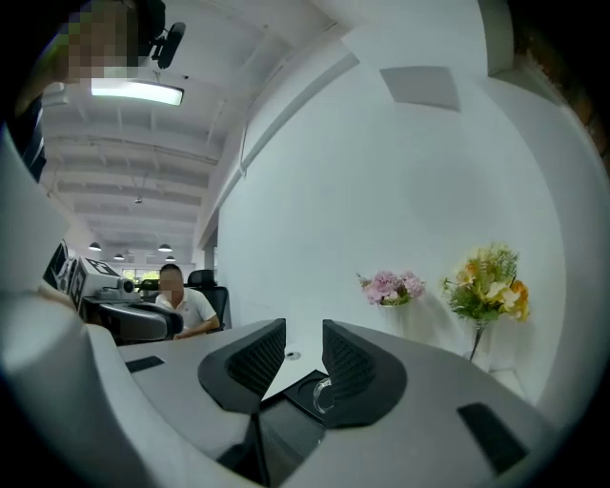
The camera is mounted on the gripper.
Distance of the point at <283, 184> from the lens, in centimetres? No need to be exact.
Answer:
It's roughly 77 centimetres from the lens.
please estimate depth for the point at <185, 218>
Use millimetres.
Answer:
Roughly 4174 millimetres from the viewpoint.
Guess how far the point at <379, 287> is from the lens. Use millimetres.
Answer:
Estimated at 293 millimetres.
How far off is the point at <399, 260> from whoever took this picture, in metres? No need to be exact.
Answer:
Approximately 0.35 metres.
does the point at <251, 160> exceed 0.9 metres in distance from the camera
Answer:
Yes
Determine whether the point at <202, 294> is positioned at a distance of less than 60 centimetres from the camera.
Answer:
No
